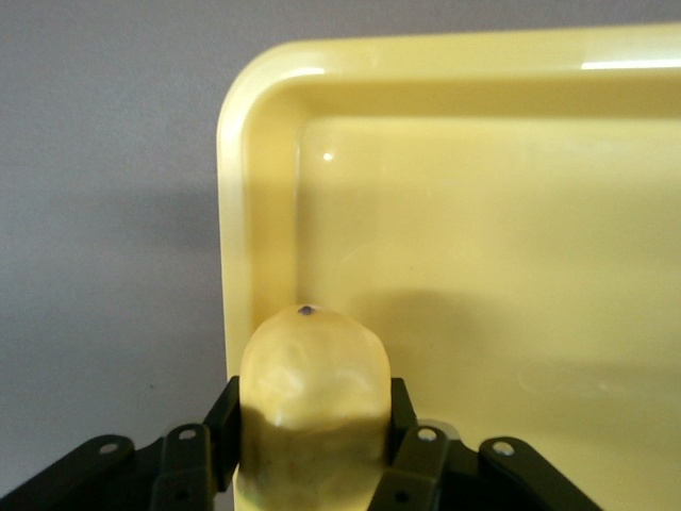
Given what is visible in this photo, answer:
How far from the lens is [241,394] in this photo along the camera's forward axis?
0.448 ft

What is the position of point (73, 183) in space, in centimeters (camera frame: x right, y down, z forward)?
(-16.0, -4.5, 24.2)

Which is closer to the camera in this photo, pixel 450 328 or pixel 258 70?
pixel 258 70

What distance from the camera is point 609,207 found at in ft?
0.549

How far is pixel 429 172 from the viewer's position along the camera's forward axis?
0.185 meters

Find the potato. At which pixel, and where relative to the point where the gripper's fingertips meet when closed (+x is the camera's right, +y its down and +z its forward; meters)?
(311,399), offset (0.001, -0.023, -0.049)

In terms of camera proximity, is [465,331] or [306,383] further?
[465,331]

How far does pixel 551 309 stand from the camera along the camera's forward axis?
0.182 m

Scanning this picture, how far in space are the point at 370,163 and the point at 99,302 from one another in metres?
0.192

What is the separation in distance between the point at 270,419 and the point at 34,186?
234 mm

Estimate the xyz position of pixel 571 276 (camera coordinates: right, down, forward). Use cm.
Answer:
(9.9, 0.7, 17.7)

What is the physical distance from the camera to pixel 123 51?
0.704 feet

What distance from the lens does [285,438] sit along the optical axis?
0.381 ft

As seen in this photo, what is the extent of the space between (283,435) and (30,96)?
0.251m

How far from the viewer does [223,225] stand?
0.190 meters

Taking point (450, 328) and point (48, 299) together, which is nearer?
point (450, 328)

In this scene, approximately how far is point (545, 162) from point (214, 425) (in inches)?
6.27

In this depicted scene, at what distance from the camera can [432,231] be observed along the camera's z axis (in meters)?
0.190
